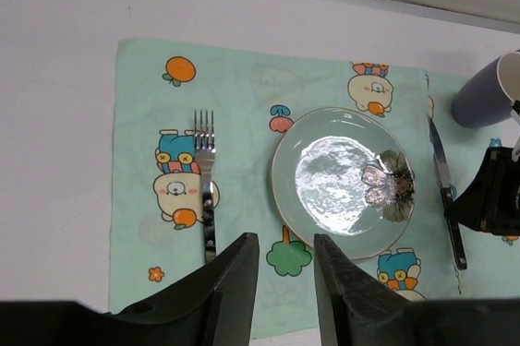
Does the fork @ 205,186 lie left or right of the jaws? Left.
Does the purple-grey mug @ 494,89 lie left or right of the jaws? Right.
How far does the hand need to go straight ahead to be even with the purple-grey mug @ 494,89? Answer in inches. 13 in.
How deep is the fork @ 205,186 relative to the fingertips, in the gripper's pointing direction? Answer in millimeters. 196 mm.
